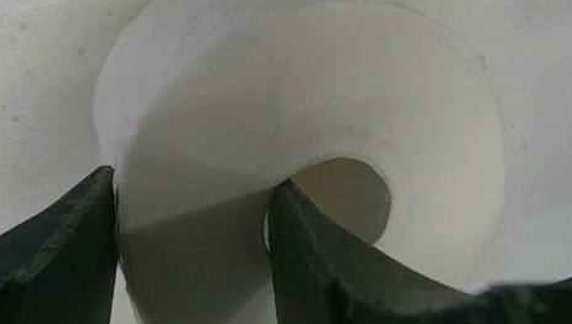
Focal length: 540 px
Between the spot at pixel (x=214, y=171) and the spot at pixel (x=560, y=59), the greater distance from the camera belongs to the spot at pixel (x=560, y=59).
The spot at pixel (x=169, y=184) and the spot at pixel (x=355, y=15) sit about 58 millimetres from each other.
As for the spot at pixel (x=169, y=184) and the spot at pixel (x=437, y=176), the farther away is the spot at pixel (x=437, y=176).
